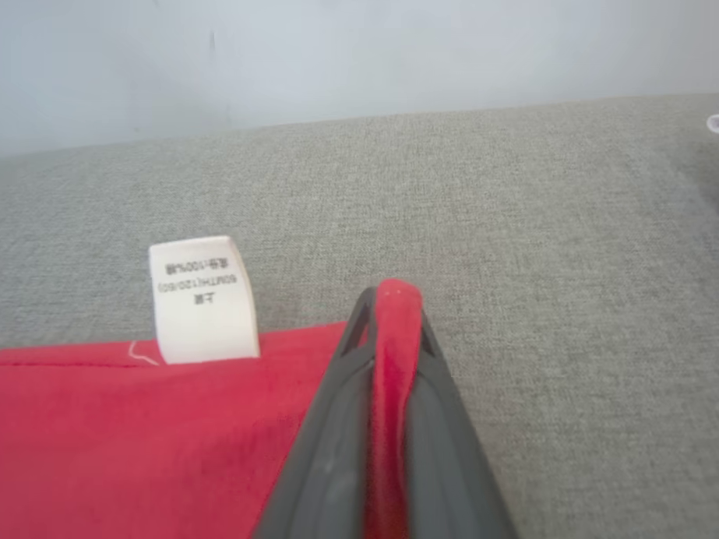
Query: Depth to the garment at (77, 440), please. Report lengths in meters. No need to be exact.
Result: Around 0.11m
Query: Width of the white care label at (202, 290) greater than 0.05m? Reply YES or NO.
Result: NO
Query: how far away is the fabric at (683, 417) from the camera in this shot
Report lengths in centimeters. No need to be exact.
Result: Around 10cm
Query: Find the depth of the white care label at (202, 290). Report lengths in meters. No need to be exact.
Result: Around 0.11m
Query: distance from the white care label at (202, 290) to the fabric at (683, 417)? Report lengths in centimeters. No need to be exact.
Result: Around 14cm
